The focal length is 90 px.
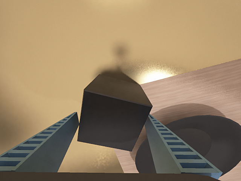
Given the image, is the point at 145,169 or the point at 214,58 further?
the point at 145,169

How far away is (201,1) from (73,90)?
18.0cm

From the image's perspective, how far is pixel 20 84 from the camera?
0.428ft

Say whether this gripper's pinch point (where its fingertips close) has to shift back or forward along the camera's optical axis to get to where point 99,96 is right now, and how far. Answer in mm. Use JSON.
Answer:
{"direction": "back", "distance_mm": 30}

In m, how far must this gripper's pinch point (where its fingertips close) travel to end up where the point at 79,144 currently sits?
0.12

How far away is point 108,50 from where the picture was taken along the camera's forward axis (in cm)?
11.4

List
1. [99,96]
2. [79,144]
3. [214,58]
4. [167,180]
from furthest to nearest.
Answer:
[79,144]
[214,58]
[99,96]
[167,180]

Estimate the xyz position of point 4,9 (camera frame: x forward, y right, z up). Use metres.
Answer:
(0.099, -0.123, 0.086)

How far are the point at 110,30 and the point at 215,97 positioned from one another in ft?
0.57

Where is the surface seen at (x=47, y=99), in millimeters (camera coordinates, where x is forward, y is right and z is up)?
(139, -109, -13)

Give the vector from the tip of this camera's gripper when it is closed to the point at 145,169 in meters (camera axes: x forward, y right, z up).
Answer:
(0.073, 0.058, -0.117)

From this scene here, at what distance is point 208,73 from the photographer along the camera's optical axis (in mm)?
123

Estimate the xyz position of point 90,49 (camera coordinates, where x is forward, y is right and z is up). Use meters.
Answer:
(0.113, -0.037, 0.049)

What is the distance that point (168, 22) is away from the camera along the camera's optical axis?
10.2 cm

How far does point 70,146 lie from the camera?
0.18 meters

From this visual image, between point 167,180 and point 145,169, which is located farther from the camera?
point 145,169

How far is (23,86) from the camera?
0.13 meters

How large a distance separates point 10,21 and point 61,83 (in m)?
0.08

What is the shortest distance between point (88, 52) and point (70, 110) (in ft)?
0.30

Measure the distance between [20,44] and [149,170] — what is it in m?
0.28

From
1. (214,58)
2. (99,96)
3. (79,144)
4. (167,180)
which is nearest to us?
(167,180)

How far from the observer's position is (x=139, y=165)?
0.17 meters

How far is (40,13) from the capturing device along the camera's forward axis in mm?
100

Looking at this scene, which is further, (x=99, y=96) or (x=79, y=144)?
(x=79, y=144)

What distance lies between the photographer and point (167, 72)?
0.403 ft

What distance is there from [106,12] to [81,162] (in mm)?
260

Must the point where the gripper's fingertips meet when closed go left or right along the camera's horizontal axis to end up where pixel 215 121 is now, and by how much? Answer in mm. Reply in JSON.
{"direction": "right", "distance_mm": 145}
